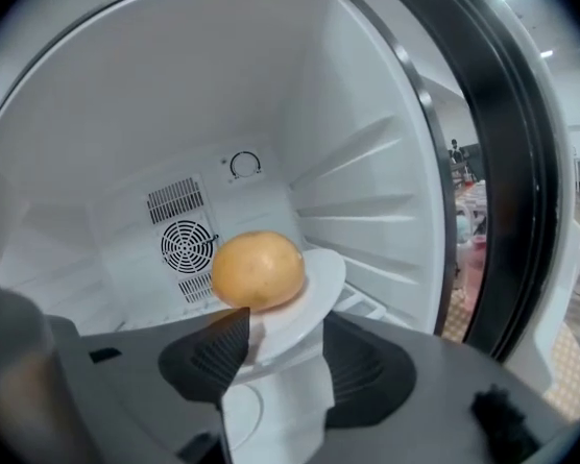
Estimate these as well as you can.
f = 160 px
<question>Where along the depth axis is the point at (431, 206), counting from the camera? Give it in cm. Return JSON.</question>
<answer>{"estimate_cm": 6.5}</answer>
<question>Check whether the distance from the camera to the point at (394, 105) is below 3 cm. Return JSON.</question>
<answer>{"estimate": false}</answer>
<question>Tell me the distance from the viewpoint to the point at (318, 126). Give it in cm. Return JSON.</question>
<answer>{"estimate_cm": 12.1}</answer>
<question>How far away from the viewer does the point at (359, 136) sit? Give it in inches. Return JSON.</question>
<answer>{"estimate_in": 3.5}</answer>
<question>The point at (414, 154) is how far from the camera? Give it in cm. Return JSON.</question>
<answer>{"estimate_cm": 6.3}</answer>
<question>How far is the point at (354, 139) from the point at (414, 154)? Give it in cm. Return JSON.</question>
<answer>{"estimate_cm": 4.4}</answer>
